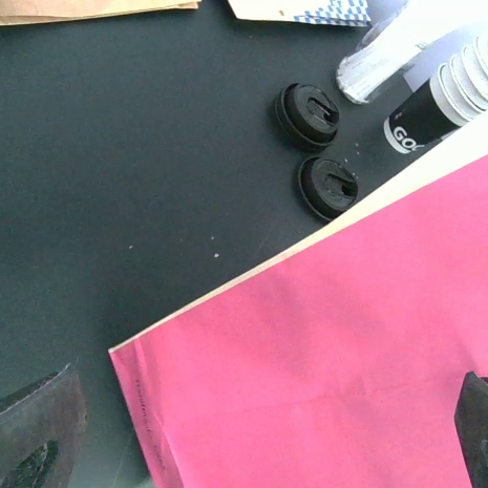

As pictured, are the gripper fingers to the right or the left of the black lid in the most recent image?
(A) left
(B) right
A

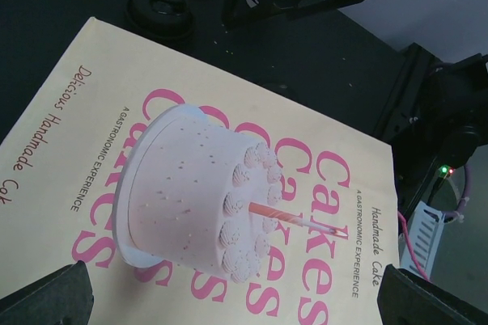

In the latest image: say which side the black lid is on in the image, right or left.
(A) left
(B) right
A

